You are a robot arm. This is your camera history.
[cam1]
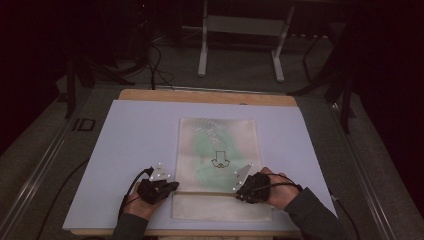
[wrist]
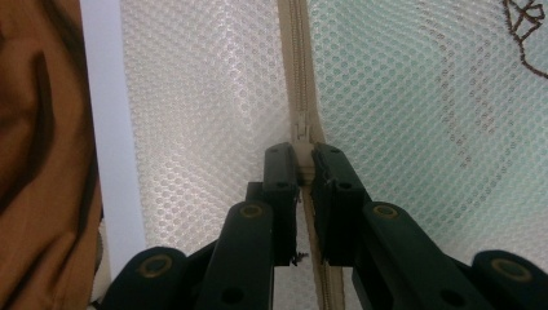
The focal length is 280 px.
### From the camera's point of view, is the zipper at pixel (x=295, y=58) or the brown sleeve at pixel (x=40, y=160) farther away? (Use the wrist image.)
The brown sleeve

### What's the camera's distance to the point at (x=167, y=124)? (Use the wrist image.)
Approximately 5 in

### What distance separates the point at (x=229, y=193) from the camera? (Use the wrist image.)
Approximately 5 in

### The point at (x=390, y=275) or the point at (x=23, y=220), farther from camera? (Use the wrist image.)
The point at (x=23, y=220)

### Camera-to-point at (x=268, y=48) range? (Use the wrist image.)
Approximately 5 in

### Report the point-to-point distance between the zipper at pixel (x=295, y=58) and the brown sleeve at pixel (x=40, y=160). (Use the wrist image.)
Approximately 8 in

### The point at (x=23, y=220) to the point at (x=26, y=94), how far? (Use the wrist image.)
Approximately 3 in

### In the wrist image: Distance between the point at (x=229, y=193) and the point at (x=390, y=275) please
Approximately 4 in

